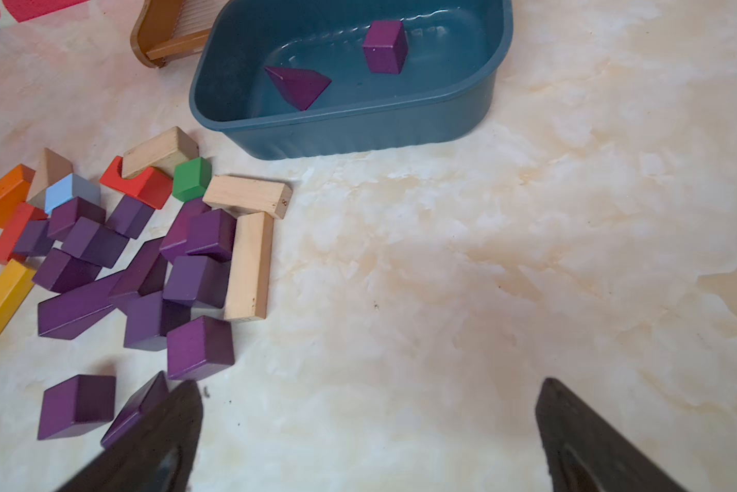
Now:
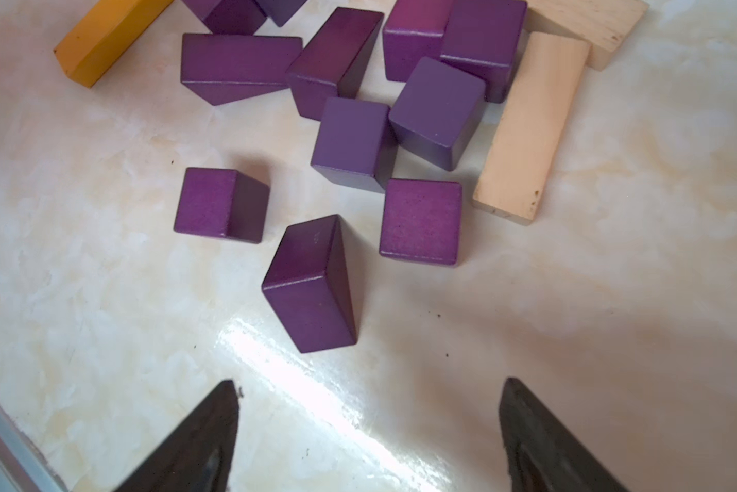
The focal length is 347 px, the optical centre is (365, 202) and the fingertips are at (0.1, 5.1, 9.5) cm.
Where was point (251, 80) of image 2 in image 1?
[89, 312]
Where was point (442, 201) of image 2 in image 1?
[195, 329]
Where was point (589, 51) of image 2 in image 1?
[265, 215]
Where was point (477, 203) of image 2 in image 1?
[229, 321]
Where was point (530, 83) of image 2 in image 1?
[240, 243]
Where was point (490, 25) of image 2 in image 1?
[206, 227]
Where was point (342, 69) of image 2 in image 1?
[141, 279]
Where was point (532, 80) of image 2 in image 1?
[241, 241]
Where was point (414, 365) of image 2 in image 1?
[223, 441]
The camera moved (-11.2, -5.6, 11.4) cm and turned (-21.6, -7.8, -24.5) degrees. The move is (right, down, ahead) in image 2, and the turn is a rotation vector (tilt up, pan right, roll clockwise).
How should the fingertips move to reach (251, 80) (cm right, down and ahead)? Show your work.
Match in image 1: (89, 312)
Lens distortion: small
Corrected for the turn = (89, 312) rotated by (21.6, 7.8, 24.5) degrees = (163, 73)
Shift in x = 163 - 251 = -88 px
Pixels from centre = 163 - 365 = -202 px
Depth = (focal length · move right - pixels from centre · move ahead) / shift = (347 · (-11.2) - (-202) · 11.4) / (-88) = (-3886.4 - (-2302.8)) / (-88) = -1583.6 / (-88) = 18.0 cm
Right of the camera ≈ -6.0 cm
Down from the camera ≈ -5.9 cm
From the fingertips = (right, down, depth) - fingertips = (-6.0, -5.9, 18.0) - (0.1, 5.1, 9.5) = (-6.1, -11.0, 8.5) cm
Between the fingers? no
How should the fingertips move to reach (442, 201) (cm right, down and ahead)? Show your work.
Match in image 1: (195, 329)
Lens distortion: small
Corrected for the turn = (195, 329) rotated by (21.6, 7.8, 24.5) degrees = (246, 129)
Shift in x = 246 - 442 = -196 px
Pixels from centre = 246 - 365 = -119 px
Depth = (focal length · move right - pixels from centre · move ahead) / shift = (347 · (-11.2) - (-119) · 11.4) / (-196) = (-3886.4 - (-1356.6)) / (-196) = -2529.8 / (-196) = 12.9 cm
Right of the camera = (x - centre x) · depth / focal length = (442 - 365) · 12.9 / 347 = 2.9 cm
Down from the camera = (y - centre y) · depth / focal length = (201 - 202) · 12.9 / 347 = 0.0 cm
From the fingertips = (right, down, depth) - fingertips = (2.9, 0.0, 12.9) - (0.1, 5.1, 9.5) = (2.8, -5.1, 3.4) cm
Between the fingers? no
